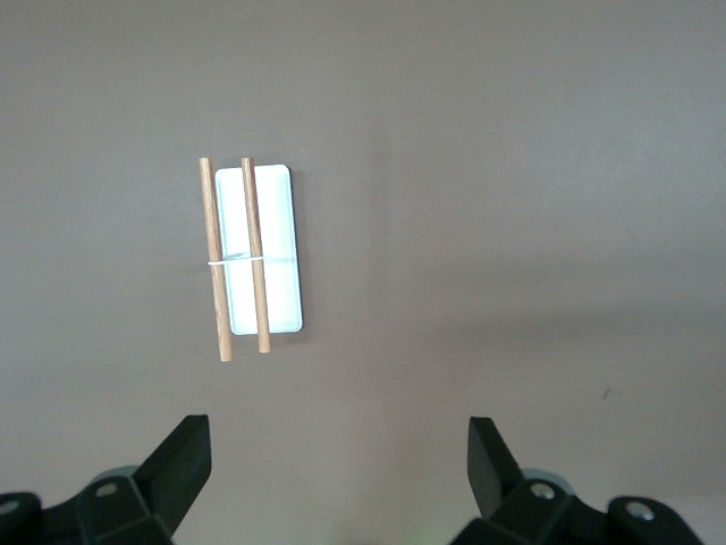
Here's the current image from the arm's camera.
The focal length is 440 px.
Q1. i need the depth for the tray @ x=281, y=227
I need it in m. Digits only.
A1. 0.632

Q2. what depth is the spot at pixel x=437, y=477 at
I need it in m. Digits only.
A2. 0.676

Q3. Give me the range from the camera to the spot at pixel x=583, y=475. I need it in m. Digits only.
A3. 0.668

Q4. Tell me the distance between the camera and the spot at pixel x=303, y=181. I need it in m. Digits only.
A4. 0.627

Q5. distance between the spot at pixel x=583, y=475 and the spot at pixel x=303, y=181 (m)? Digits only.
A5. 0.612

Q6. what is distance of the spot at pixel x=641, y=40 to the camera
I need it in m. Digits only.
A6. 0.590

